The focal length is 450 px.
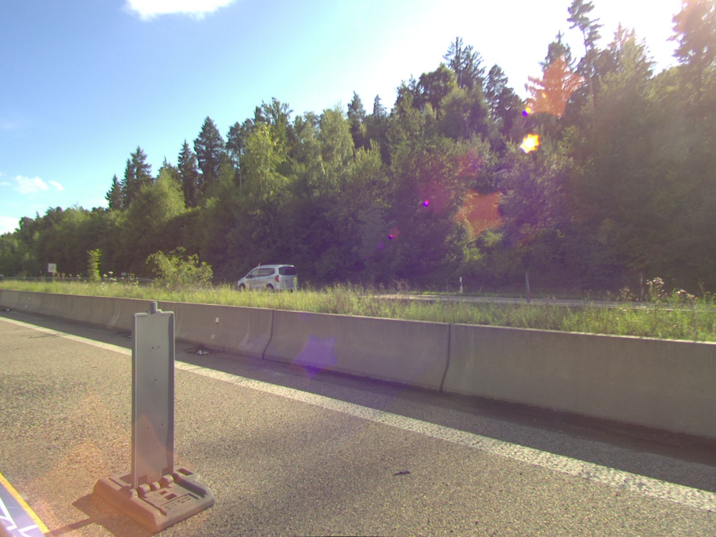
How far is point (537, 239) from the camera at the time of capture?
28.3 m

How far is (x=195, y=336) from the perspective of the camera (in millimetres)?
9289

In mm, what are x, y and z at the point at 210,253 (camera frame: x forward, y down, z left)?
(48484, -1537, 16224)

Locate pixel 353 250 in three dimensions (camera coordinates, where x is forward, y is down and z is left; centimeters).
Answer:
(3688, -146, 41)

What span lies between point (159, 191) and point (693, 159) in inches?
2182

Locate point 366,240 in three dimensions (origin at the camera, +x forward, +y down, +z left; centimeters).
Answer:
(3568, -216, -66)

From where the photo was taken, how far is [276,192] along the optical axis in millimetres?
41904

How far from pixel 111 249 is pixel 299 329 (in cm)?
6812

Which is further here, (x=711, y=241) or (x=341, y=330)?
(x=711, y=241)

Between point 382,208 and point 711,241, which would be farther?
point 382,208

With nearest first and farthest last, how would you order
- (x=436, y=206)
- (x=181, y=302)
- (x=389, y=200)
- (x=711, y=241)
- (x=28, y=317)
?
(x=181, y=302) → (x=28, y=317) → (x=711, y=241) → (x=436, y=206) → (x=389, y=200)

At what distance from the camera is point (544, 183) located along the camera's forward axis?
2855cm

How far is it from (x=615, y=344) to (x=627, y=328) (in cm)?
40

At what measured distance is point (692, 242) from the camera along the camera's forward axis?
2219 cm

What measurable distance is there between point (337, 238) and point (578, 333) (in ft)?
111

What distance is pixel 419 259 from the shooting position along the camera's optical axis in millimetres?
32139

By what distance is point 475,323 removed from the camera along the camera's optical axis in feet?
17.8

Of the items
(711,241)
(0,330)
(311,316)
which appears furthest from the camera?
(711,241)

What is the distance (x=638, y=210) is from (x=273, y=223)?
28.7m

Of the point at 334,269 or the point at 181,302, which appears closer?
the point at 181,302

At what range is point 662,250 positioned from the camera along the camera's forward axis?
75.1 ft

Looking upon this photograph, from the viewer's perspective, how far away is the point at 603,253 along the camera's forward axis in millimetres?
24005

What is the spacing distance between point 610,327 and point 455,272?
2478cm
